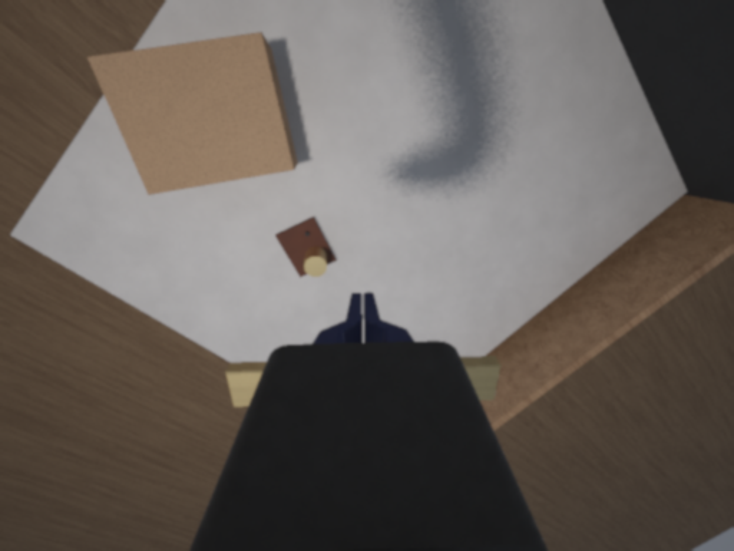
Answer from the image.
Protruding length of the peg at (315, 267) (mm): 50 mm
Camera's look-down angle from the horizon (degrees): 64 degrees
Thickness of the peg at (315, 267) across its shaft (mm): 37 mm
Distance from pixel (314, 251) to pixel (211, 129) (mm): 224 mm
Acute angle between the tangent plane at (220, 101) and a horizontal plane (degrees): 0 degrees
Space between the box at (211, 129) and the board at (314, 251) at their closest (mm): 87 mm
